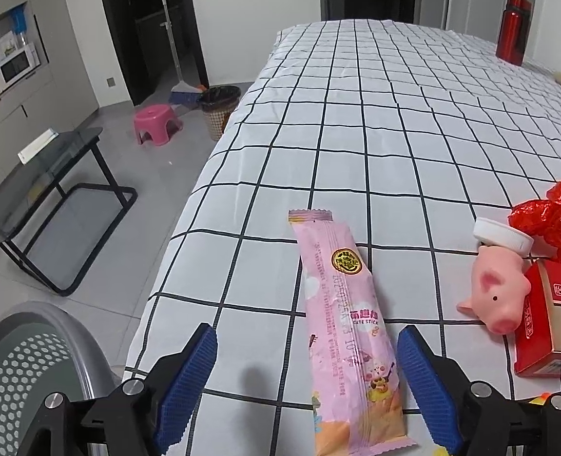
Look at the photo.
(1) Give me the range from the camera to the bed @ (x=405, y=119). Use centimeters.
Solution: 26.6 centimeters
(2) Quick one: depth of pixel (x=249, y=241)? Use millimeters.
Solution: 180 millimeters
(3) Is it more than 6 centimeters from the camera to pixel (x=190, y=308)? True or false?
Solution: true
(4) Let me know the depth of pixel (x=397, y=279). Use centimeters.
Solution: 15.2 centimeters
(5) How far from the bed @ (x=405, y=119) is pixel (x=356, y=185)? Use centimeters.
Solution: 12.2 centimeters
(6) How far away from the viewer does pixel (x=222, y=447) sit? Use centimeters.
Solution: 10.4 centimeters
